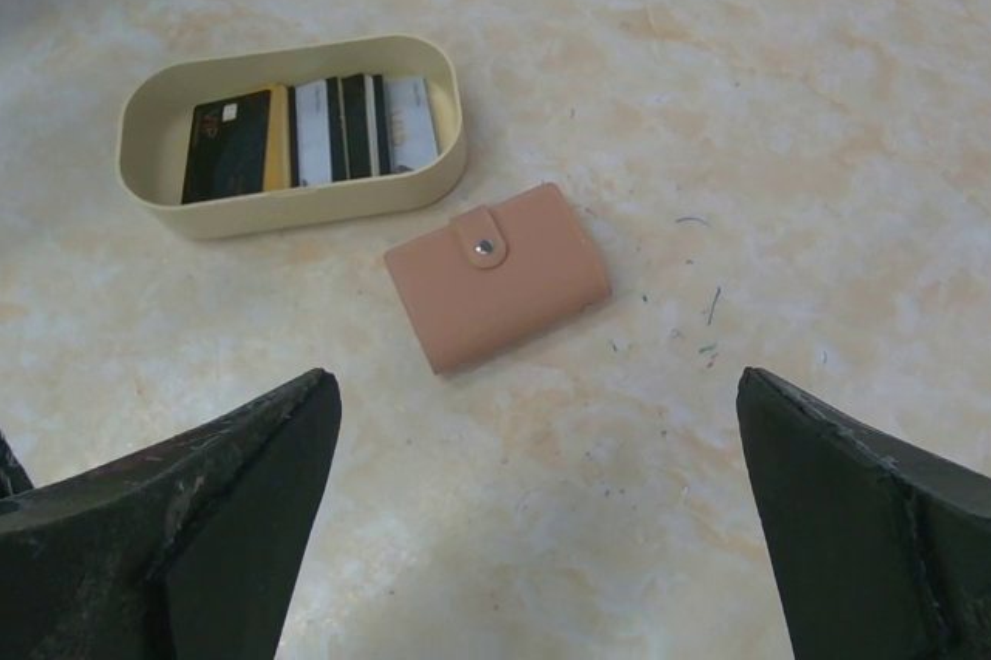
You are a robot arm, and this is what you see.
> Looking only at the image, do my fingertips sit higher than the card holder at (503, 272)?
No.
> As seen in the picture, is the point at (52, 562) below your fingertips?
Yes.
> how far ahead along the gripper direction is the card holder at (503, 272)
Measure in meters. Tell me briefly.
Roughly 0.16 m ahead of the tips.
